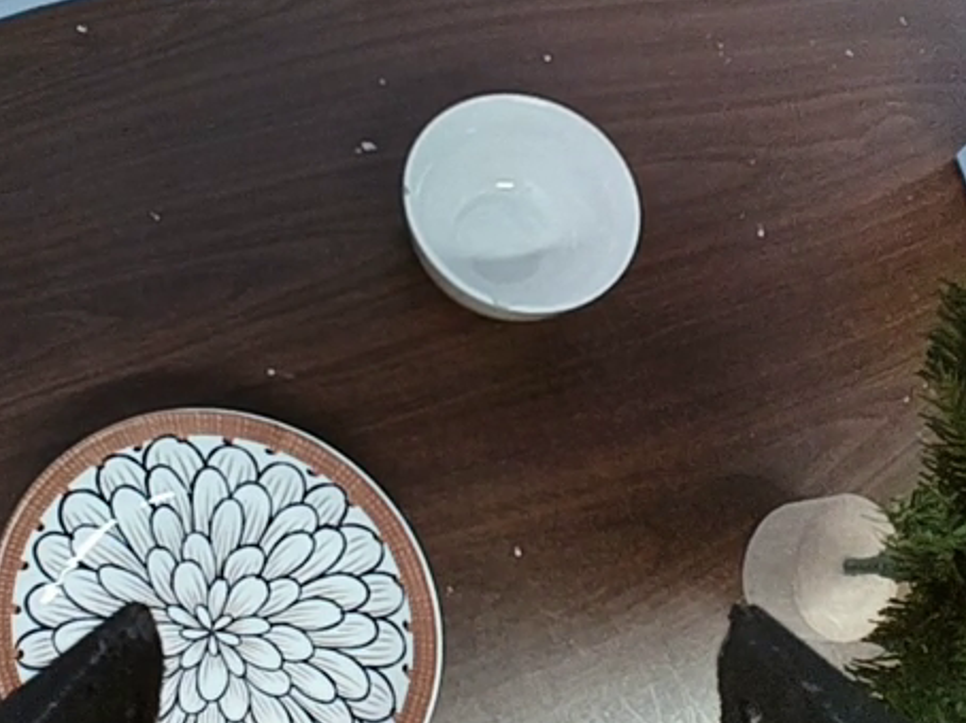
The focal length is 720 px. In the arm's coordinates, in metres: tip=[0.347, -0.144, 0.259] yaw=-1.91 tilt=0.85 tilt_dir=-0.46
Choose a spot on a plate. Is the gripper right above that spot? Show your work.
Plate: pixel (281, 579)
Where the gripper would land: (374, 602)
Offset right in the picture: about -0.043 m
Offset up in the picture: about 0.009 m
Picture right, in the arm's axes = (cos(yaw), sin(yaw)) = (cos(-1.91), sin(-1.91)) = (-0.333, -0.943)
Picture up, in the arm's axes = (-sin(yaw), cos(yaw)) = (0.943, -0.333)
Move = offset right * picture right + offset up * picture up = -0.043 * (-0.333, -0.943) + 0.009 * (0.943, -0.333) = (0.023, 0.038) m
Goal = tip + move = (0.347, -0.144) + (0.023, 0.038) = (0.370, -0.106) m
Length of the move = sqrt(0.023^2 + 0.038^2) = 0.044 m
Lined up (within 0.02 m)? 0.044 >= 0.02, so no
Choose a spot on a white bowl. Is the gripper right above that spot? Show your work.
White bowl: pixel (518, 192)
Where the gripper would land: (374, 602)
Offset right in the picture: about 0.070 m
Offset up in the picture: about 0.212 m
Picture right, in the arm's axes = (cos(yaw), sin(yaw)) = (cos(-1.91), sin(-1.91)) = (-0.333, -0.943)
Picture up, in the arm's axes = (-sin(yaw), cos(yaw)) = (0.943, -0.333)
Move = offset right * picture right + offset up * picture up = 0.070 * (-0.333, -0.943) + 0.212 * (0.943, -0.333) = (0.177, -0.137) m
Goal = tip + move = (0.347, -0.144) + (0.177, -0.137) = (0.524, -0.281) m
Length of the move = sqrt(0.177^2 + (-0.137)^2) = 0.224 m
Lined up (within 0.02 m)? 0.224 >= 0.02, so no
